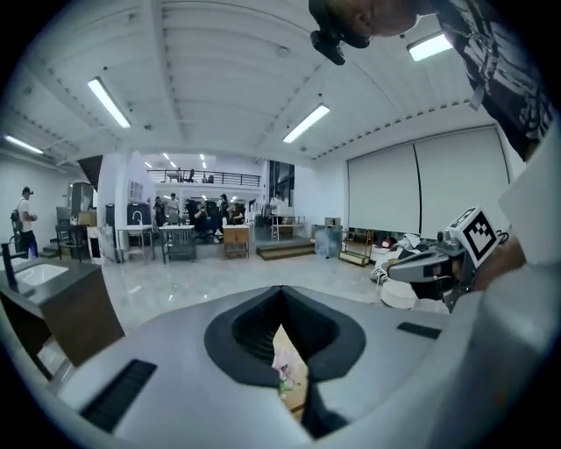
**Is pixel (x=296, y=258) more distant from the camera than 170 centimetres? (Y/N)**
Y

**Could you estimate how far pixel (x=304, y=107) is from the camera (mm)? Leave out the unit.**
1787

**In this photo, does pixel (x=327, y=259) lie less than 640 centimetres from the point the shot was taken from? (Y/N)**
Y

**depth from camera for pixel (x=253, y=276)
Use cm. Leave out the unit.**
211.8

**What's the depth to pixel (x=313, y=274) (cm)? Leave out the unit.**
220.1

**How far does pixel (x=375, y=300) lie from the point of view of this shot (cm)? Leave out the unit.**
130.7

